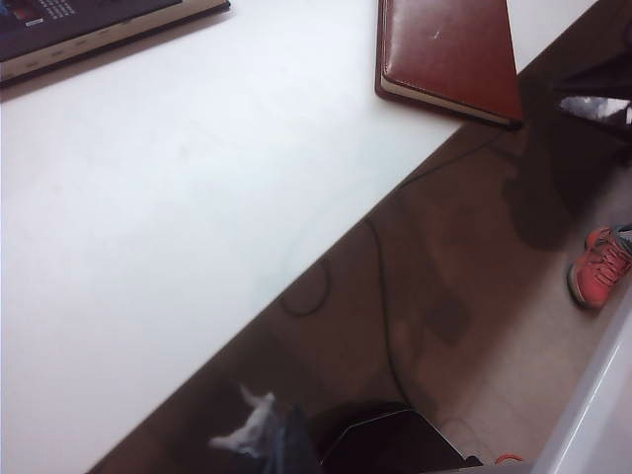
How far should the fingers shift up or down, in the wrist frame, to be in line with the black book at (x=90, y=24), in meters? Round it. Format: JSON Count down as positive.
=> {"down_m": -0.06}
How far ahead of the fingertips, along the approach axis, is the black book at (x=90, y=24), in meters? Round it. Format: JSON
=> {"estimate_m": 0.30}
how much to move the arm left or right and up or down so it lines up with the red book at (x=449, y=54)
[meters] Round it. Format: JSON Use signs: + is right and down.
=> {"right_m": 0.13, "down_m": -0.02}
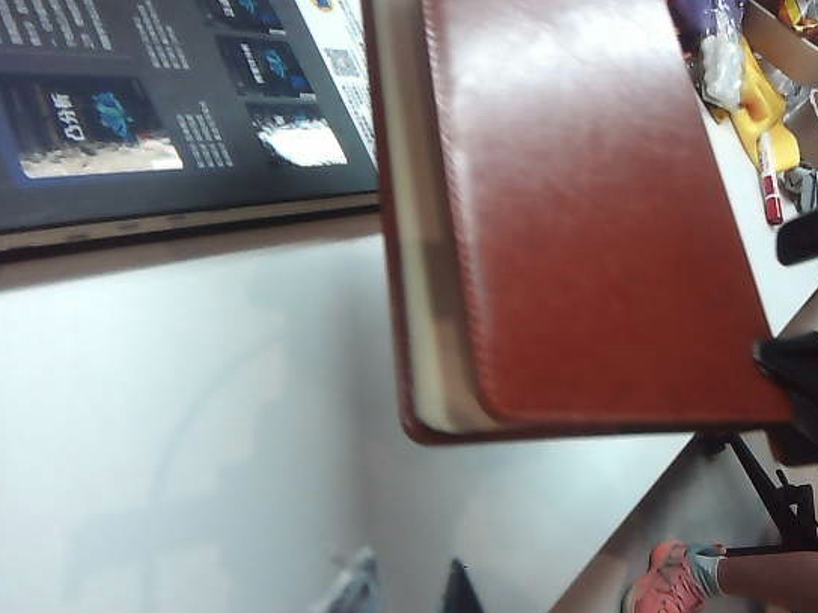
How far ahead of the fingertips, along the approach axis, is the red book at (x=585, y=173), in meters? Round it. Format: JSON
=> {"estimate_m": 0.17}
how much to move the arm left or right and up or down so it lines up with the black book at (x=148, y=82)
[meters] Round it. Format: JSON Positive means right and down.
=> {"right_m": -0.13, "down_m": -0.02}
